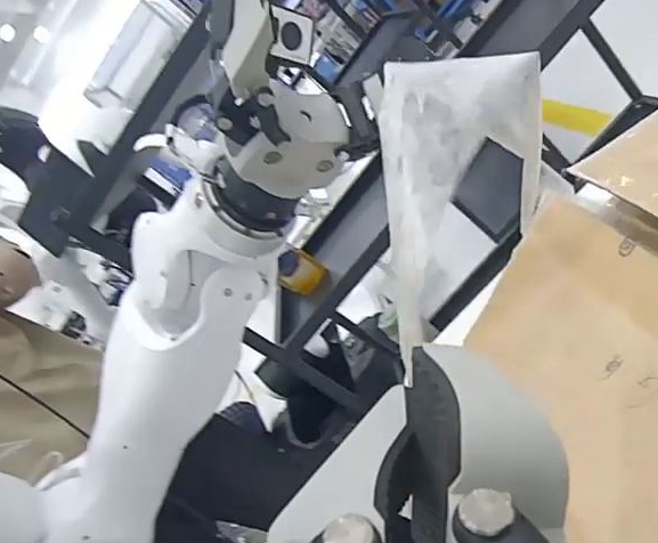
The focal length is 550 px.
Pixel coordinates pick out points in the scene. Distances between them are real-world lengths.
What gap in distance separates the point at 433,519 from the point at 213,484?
804 millimetres

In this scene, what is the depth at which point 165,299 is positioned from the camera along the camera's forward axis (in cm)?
45.7

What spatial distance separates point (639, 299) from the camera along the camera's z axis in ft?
0.762

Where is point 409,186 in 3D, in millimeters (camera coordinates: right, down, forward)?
(21, -21, 149)

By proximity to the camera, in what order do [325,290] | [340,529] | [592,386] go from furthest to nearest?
[325,290] > [592,386] > [340,529]

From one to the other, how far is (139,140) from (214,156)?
0.407 metres

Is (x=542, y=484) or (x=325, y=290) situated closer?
(x=542, y=484)

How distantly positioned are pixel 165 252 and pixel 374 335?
2.437 feet

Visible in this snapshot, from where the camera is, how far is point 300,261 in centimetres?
91.3

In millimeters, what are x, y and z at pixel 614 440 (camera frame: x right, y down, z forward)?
(117, 72, 208)

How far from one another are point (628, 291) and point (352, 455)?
7.81 inches

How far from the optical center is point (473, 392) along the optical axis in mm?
91

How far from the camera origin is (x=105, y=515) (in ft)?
1.668

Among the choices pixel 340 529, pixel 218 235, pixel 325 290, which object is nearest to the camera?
pixel 340 529

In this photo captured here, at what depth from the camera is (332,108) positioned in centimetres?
37.9

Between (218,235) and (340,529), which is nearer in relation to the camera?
(340,529)

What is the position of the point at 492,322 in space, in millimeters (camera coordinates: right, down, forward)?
(100, 34, 338)

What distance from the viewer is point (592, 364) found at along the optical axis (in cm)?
24.1

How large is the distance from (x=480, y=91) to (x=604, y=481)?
158mm

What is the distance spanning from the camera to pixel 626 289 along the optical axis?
0.243 metres

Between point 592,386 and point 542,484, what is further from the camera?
point 592,386

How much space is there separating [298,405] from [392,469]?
4.669 feet

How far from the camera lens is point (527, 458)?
0.082 m
